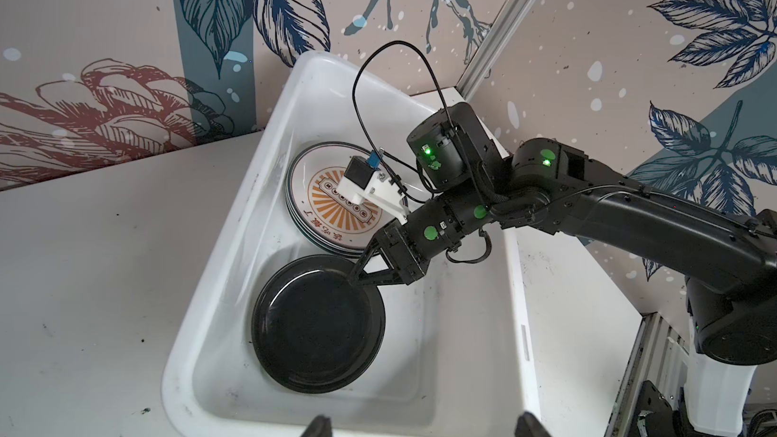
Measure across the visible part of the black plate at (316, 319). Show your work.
Real size ≈ 15.0 cm
Opposite edges: (272, 277), (362, 372)
Apparent size = √((362 - 272)² + (372 - 277)²) = 131 px
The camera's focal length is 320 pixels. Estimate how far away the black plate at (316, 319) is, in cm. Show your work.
Distance from the camera = focal length × real size / apparent size = 320 × 15.0 / 131 = 36.6 cm
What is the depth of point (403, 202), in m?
0.395
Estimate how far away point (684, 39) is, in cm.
55.9
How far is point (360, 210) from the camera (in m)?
0.483
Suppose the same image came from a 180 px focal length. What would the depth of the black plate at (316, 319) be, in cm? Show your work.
Distance from the camera = focal length × real size / apparent size = 180 × 15.0 / 131 = 20.6 cm
